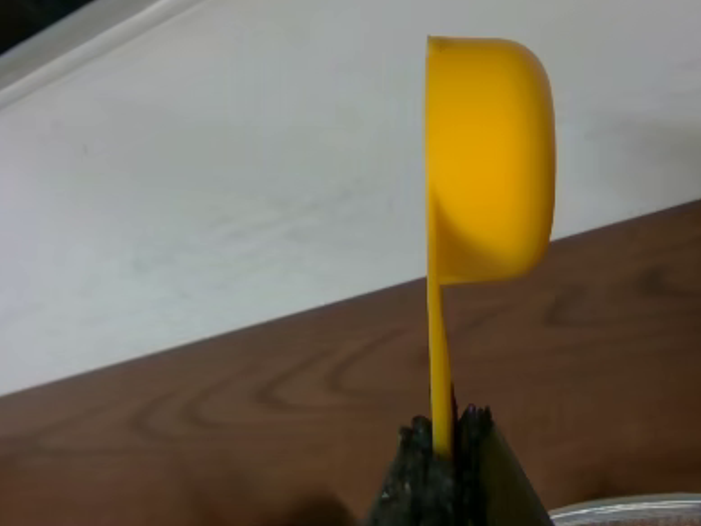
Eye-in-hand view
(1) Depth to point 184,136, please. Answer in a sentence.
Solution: Point 184,136 lies at roughly 55.1 centimetres from the camera.
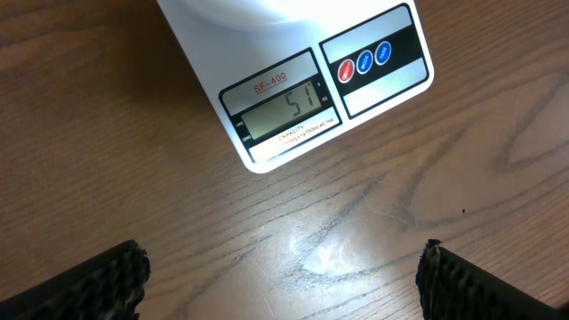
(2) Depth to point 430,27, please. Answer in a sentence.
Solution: Point 430,27 lies at roughly 21.8 centimetres from the camera.
